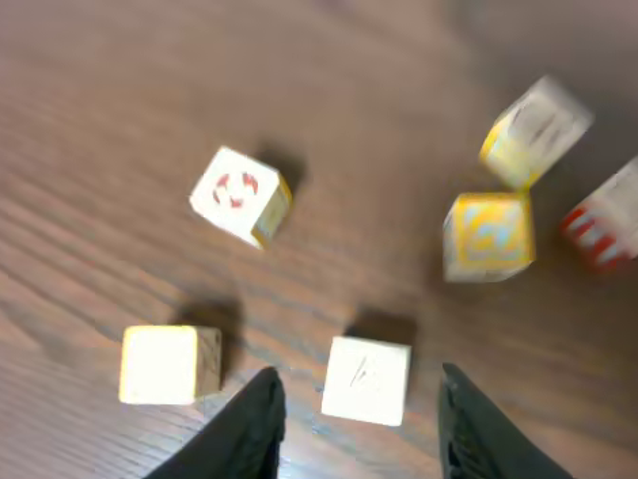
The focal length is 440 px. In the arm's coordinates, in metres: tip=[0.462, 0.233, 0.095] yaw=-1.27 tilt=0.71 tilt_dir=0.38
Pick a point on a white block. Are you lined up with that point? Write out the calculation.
White block: at (368, 367)
Going straight down, the gripper lands at: (364, 388)
Error right in the picture: about 0.001 m
Error up in the picture: about 0.008 m
Picture right, in the arm's axes = (cos(yaw), sin(yaw)) = (cos(-1.27), sin(-1.27)) = (0.296, -0.955)
Picture up, in the arm's axes = (-sin(yaw), cos(yaw)) = (0.955, 0.296)
Move = error right * picture right + error up * picture up = 0.001 * (0.296, -0.955) + 0.008 * (0.955, 0.296) = (0.008, 0.001) m
New position = tip + move = (0.462, 0.233) + (0.008, 0.001) = (0.470, 0.234) m
Distance to move = sqrt(0.008^2 + 0.001^2) = 0.008 m
Lined up (within 0.02 m)? 0.008 < 0.02, so yes
